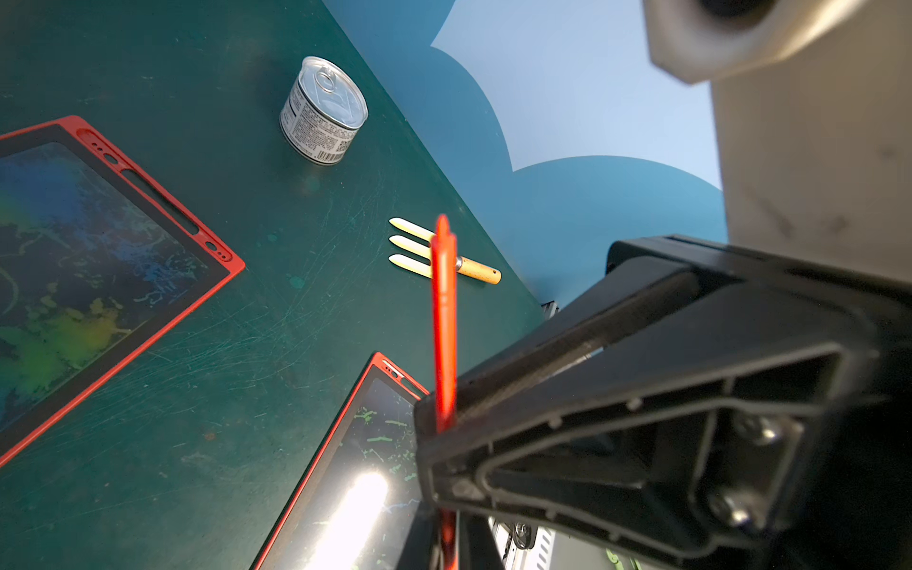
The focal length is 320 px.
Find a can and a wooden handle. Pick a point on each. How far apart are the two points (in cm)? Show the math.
Can: pixel (324, 111), depth: about 31.4 cm
Wooden handle: pixel (473, 270), depth: about 47.6 cm
Difference across the image: about 20.3 cm
Depth difference = 47.6 - 31.4 = 16.2 cm
Total distance = sqrt(difference across the image^2 + depth difference^2) = sqrt(20.3^2 + 16.2^2) = 26.0 cm
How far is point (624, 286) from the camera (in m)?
0.087
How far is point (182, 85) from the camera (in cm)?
28.9
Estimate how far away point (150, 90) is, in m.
0.271
